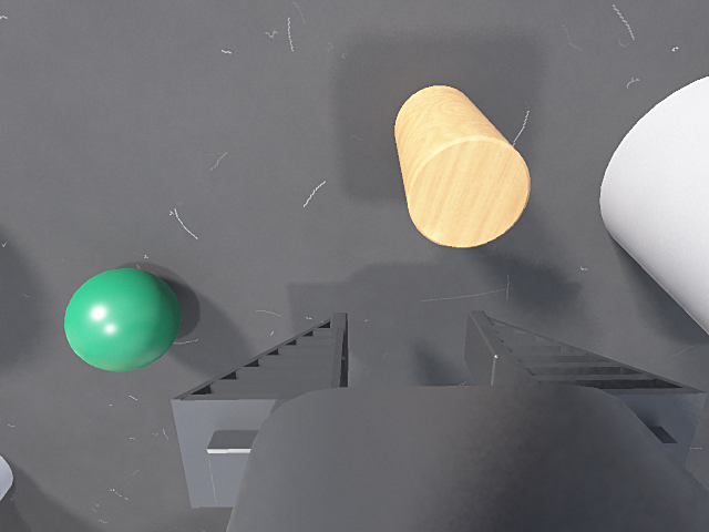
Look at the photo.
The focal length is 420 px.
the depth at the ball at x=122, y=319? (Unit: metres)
0.147 m or so.
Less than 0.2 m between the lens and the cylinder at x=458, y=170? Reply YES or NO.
YES.
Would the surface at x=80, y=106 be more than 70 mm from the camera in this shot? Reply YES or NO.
YES.
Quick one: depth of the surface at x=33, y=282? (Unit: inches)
Estimated at 7.1 in.
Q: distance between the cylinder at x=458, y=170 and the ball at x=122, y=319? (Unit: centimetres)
Roughly 12.4 cm.
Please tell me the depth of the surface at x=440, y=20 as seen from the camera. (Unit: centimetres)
About 12.4 cm.
